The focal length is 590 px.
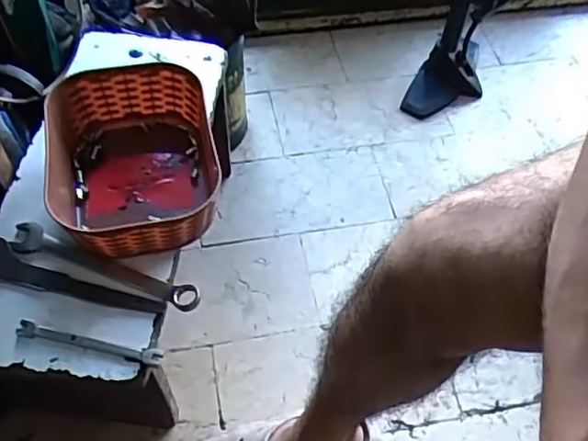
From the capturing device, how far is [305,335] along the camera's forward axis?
31.79 inches

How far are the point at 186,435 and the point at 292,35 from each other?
2.466 ft

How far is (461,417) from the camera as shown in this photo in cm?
75.2

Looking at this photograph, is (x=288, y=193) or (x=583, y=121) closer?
(x=288, y=193)

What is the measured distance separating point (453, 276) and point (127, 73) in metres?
0.462

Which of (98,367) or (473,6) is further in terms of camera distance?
(473,6)

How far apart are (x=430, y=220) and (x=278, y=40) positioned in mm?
869

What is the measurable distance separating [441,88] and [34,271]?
774mm

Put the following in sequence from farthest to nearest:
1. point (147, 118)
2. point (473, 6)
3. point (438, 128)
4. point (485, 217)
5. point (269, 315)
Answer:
point (438, 128)
point (473, 6)
point (269, 315)
point (147, 118)
point (485, 217)

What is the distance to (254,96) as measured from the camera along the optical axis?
1047 mm

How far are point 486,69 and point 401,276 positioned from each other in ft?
2.932

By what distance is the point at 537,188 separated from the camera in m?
0.332

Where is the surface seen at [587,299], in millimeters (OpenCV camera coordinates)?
(132, 36, 266)

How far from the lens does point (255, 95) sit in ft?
3.446

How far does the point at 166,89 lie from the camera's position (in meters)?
0.665

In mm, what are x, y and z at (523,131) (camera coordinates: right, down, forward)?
(402, -155, 1039)

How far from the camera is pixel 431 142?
1017mm

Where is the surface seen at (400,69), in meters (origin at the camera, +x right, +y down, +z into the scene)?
(0.197, -0.280, 1.099)

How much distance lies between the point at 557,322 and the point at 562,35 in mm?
1060

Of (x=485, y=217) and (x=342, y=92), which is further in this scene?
(x=342, y=92)

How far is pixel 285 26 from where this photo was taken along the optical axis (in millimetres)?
1131

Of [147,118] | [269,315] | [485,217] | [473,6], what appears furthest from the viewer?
[473,6]

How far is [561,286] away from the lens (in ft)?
0.915
